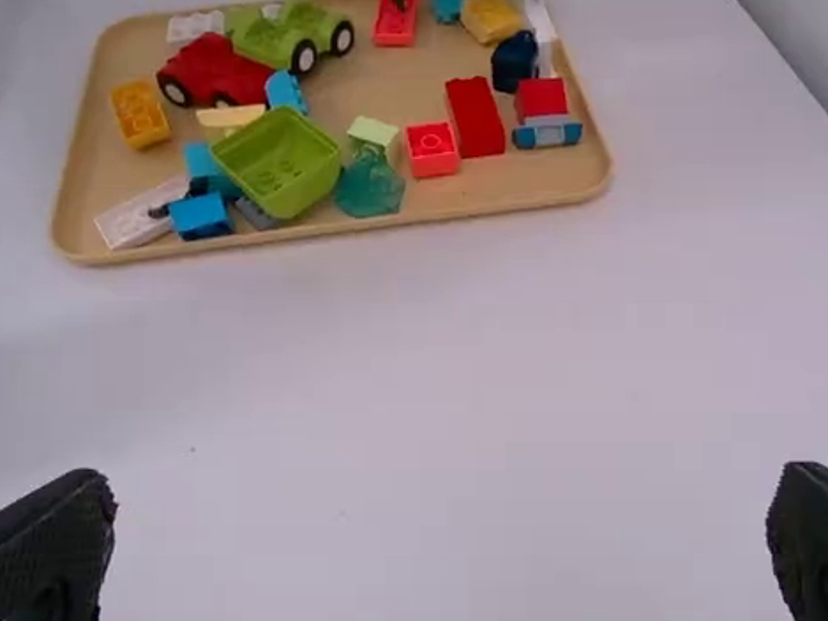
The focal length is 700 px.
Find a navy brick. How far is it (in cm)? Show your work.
Position in the image: (514, 66)
Edges: (515, 34), (515, 92)
Size in the image = 92 − 34 = 58 px
Real size ≈ 4.4 cm
Depth = focal length × real size ÷ size in the image = 700 × 4.4 ÷ 58 = 53.1 cm
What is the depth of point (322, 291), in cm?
43.1
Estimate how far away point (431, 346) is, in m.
0.405
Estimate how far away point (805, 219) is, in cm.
46.1
